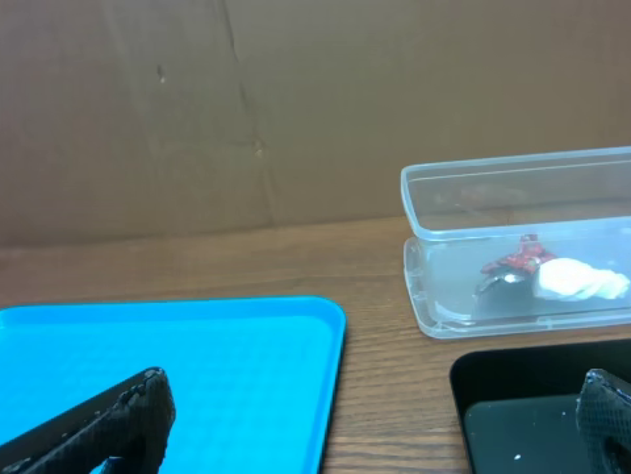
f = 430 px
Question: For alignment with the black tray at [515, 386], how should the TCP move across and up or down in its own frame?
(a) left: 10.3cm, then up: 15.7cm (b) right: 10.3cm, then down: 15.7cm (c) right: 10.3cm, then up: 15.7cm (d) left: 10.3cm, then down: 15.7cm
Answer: b

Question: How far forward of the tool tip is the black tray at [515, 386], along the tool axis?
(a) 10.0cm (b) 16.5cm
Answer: b

